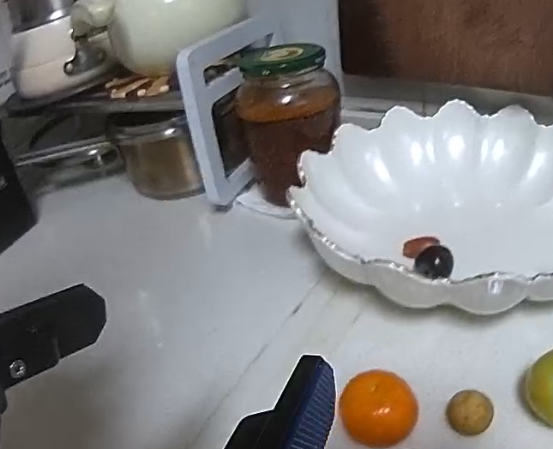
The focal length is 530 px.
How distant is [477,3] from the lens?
434mm

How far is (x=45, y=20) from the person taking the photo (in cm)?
57.7

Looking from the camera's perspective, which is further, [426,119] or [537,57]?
[426,119]

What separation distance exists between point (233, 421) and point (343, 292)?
0.138 m

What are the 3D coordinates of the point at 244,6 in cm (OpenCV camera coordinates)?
(-4.8, -24.3, 56.8)

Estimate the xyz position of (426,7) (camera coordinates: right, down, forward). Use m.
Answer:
(0.134, -0.211, 0.466)

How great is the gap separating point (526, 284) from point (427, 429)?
0.105m

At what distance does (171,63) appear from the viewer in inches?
21.18

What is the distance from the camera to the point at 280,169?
0.503 m

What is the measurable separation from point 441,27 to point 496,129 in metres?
0.118

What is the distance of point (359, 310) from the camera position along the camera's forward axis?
1.264 ft

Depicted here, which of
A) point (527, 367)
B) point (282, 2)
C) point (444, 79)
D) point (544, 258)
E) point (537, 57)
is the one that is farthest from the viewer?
point (282, 2)

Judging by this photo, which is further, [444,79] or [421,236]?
[444,79]

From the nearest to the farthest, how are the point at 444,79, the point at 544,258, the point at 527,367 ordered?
1. the point at 527,367
2. the point at 544,258
3. the point at 444,79

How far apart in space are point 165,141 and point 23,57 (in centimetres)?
24.1

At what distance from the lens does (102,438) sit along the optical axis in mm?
331

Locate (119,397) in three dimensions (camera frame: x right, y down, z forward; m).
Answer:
(-0.121, 0.121, 0.361)

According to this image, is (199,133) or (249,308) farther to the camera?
(199,133)

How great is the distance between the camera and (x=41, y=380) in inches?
15.41

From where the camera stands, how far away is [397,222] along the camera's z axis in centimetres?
45.8

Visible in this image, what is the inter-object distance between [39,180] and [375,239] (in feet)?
1.828

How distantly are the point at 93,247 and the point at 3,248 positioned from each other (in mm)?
146

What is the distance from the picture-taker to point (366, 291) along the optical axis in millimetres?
402
